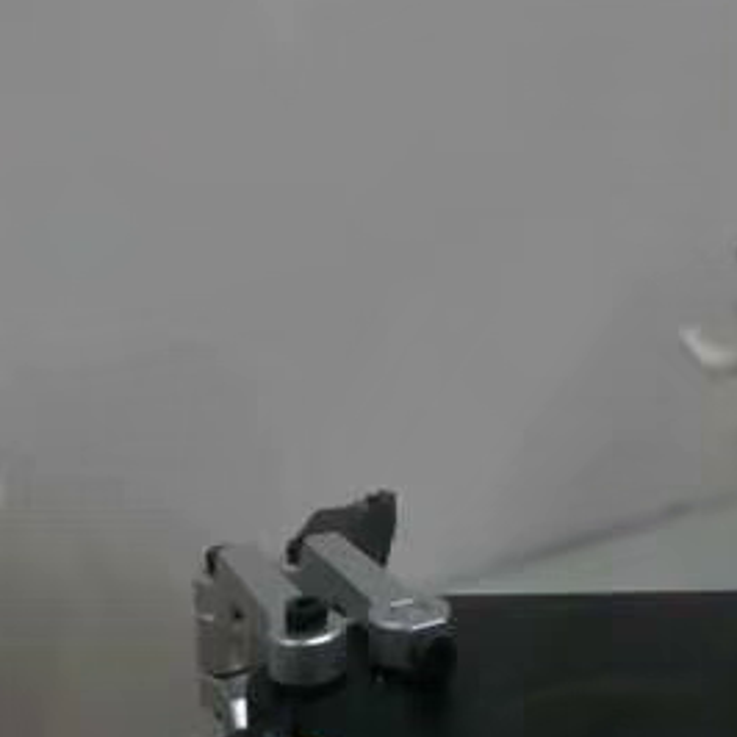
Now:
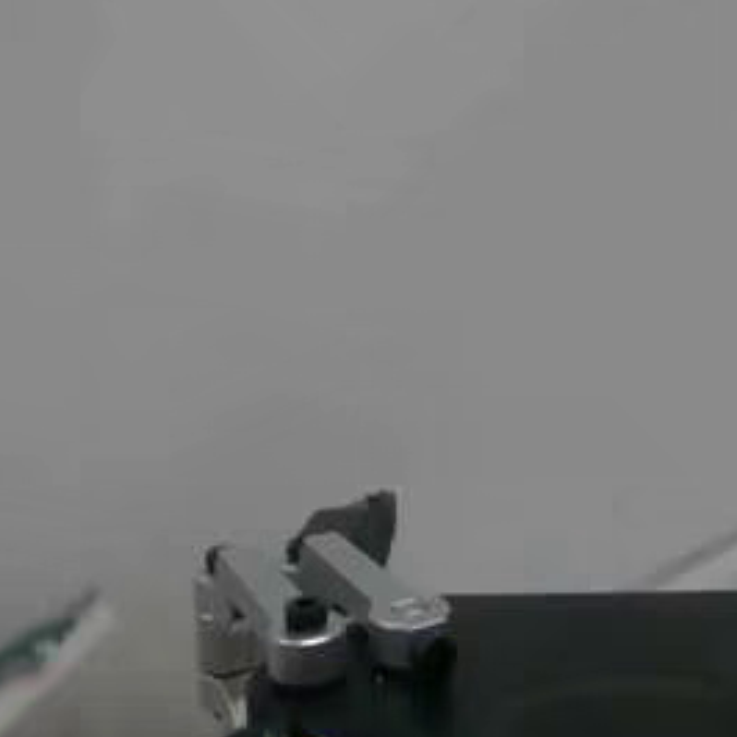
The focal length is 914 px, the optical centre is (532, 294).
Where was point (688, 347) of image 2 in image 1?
[622, 331]
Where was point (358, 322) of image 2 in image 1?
[302, 246]
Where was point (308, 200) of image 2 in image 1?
[274, 116]
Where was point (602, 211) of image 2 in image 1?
[563, 182]
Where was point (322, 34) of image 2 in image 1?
out of view
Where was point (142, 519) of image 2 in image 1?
[50, 403]
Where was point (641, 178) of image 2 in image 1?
[607, 157]
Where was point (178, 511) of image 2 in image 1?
[88, 401]
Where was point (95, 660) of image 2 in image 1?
out of view
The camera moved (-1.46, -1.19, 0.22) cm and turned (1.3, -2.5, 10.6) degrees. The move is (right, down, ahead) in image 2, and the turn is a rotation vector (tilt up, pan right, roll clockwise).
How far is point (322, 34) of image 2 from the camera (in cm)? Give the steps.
Same point in image 1: out of view, so can't triangulate
Depth by eye ≈ 68.4 cm
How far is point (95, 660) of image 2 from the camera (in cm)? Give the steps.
Same point in image 1: out of view, so can't triangulate
Depth by eye ≈ 75.4 cm
